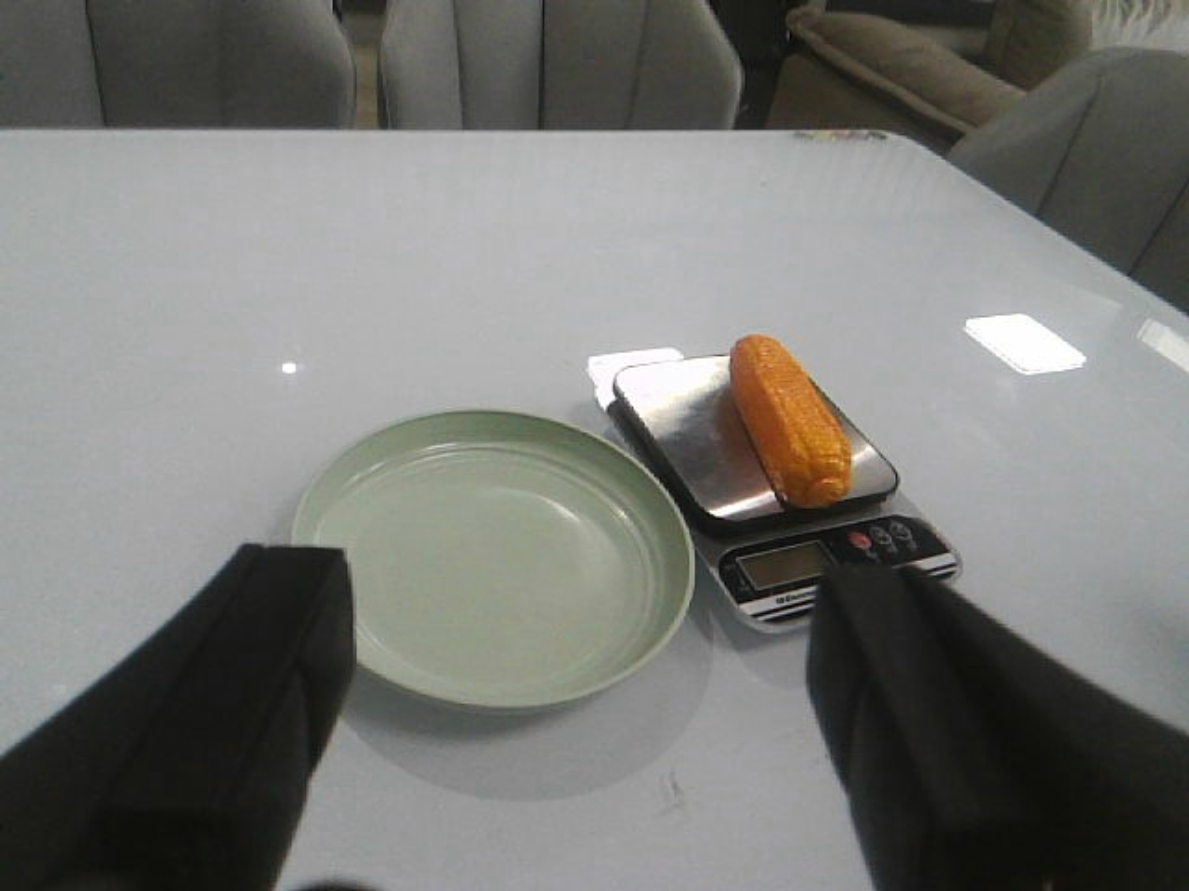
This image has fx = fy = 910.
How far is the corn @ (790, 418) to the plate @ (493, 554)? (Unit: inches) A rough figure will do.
7 inches.
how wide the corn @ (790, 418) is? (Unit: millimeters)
47 millimeters.
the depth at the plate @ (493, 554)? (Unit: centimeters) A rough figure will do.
47 centimeters.
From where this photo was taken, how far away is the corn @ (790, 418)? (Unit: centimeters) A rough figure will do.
49 centimeters.
